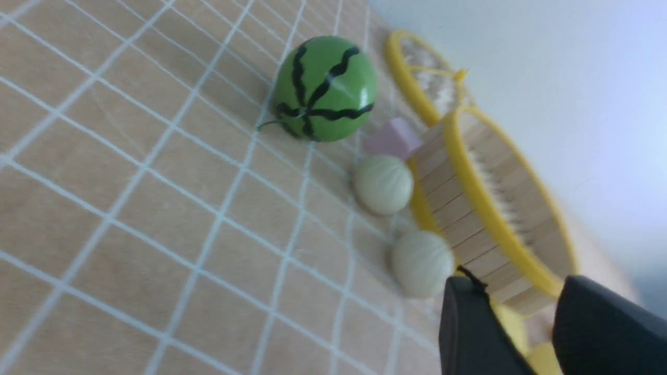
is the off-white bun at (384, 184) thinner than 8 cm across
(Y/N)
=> Y
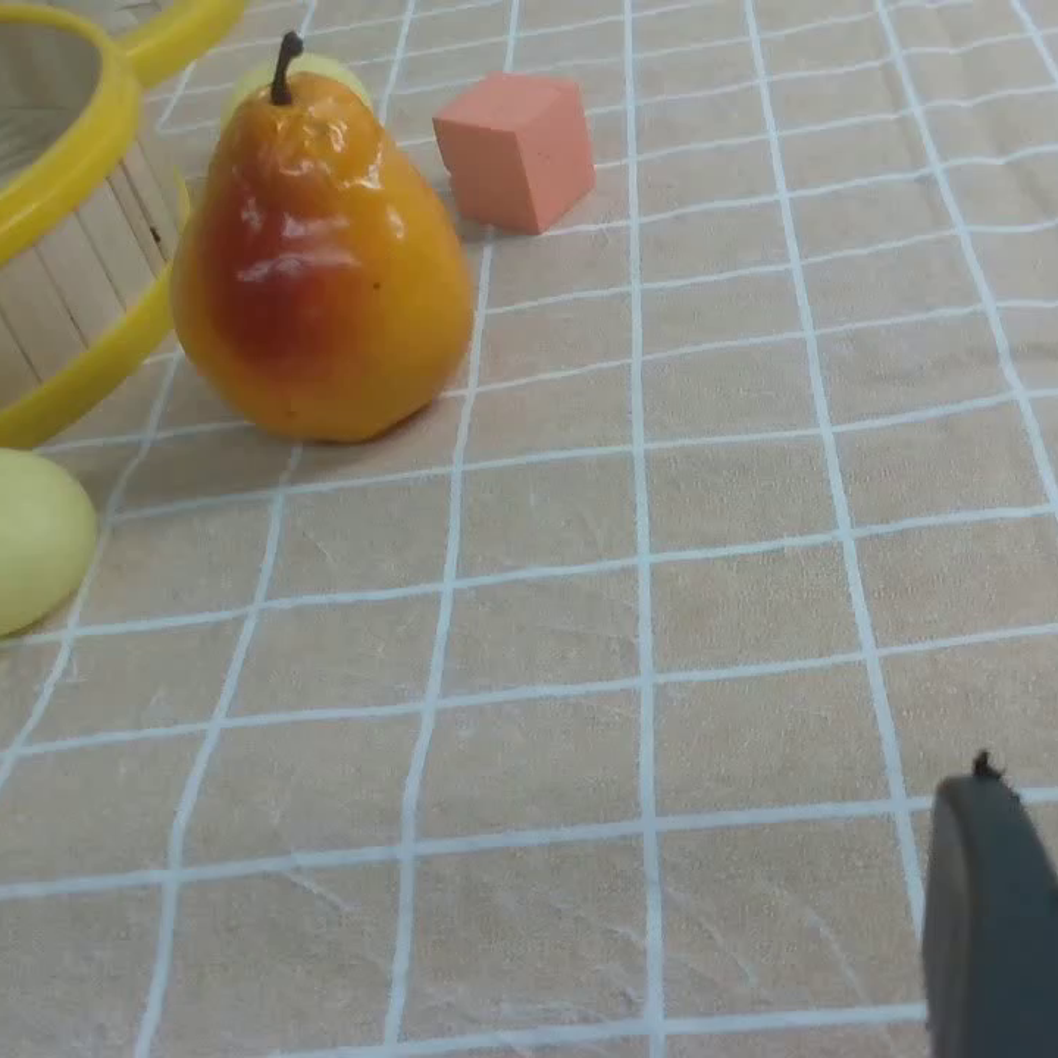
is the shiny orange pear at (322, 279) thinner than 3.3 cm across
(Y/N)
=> N
